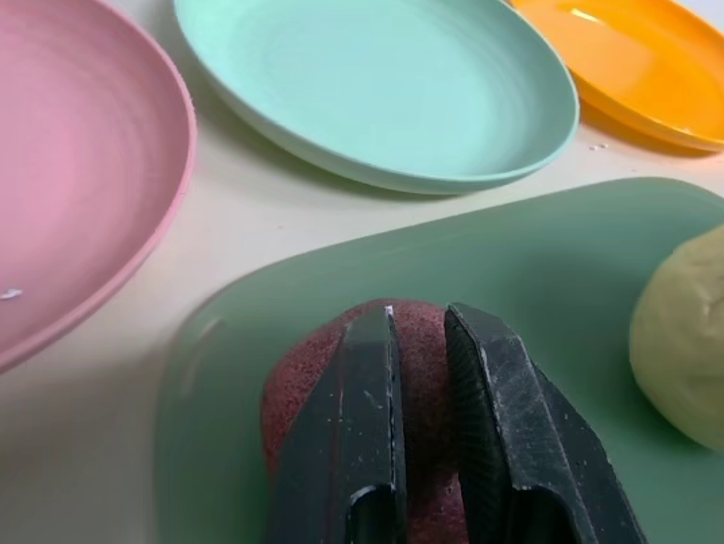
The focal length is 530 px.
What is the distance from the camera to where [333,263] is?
7.09 inches

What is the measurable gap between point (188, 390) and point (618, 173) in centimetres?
23.4

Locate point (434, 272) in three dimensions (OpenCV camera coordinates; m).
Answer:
(0.026, 0.000, 0.190)

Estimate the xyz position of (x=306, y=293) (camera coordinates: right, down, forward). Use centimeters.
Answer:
(-1.7, 0.7, 16.9)

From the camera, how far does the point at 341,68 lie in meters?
0.25

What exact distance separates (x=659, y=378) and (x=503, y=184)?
94 mm

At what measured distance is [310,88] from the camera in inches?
9.17

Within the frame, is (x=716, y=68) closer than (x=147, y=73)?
No

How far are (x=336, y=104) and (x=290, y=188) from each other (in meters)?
0.06

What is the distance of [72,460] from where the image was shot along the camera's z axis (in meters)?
0.12

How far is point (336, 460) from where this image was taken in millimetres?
61

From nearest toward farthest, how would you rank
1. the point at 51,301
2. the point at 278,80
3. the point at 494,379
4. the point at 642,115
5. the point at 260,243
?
the point at 494,379
the point at 51,301
the point at 260,243
the point at 278,80
the point at 642,115

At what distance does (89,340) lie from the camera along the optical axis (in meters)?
0.14

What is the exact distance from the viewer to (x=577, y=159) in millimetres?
266

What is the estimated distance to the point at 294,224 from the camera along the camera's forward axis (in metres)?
0.19

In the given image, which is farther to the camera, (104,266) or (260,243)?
(260,243)

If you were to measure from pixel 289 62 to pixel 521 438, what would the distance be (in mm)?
216

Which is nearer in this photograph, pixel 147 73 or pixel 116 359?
pixel 116 359

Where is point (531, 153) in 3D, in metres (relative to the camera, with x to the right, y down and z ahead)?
(0.076, -0.053, 0.239)

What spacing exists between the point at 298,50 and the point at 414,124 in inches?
2.57

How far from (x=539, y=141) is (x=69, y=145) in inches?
7.64

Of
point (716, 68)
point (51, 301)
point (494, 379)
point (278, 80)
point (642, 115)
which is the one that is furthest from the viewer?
point (716, 68)

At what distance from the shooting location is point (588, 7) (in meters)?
0.38
